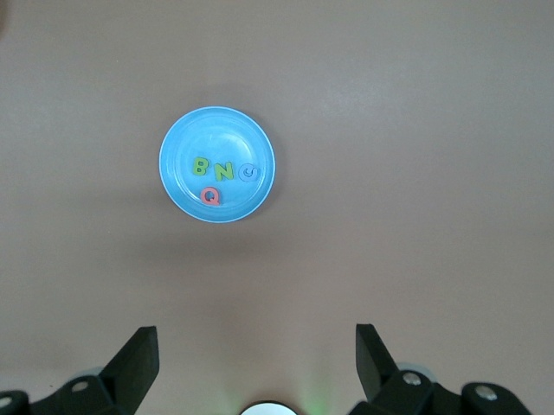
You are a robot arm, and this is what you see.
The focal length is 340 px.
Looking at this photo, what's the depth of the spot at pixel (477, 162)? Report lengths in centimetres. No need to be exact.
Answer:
The camera is 58 centimetres from the spot at pixel (477, 162).
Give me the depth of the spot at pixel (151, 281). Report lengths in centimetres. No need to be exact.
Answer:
The camera is 64 centimetres from the spot at pixel (151, 281).
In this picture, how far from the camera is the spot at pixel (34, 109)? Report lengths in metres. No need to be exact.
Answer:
Around 0.58 metres.
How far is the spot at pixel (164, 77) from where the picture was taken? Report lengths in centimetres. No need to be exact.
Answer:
About 57 centimetres.
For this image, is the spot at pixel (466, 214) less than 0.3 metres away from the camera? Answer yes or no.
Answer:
No.
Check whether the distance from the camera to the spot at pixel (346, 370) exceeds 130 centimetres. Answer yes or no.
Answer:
No.
